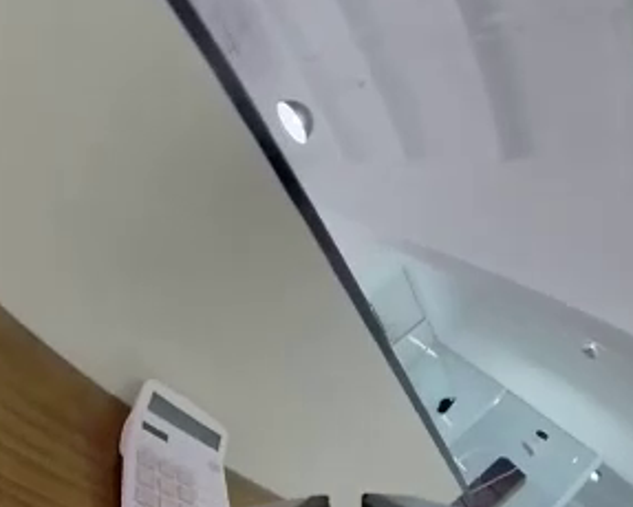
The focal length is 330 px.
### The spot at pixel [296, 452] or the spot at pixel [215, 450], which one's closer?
the spot at pixel [215, 450]

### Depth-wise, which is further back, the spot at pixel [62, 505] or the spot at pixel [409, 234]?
the spot at pixel [409, 234]

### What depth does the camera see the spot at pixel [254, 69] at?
463.6 cm

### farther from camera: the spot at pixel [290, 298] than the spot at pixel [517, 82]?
no

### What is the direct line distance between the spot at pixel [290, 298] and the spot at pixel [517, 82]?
312.1 cm

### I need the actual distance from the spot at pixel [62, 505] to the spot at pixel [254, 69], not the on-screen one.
532.0 cm

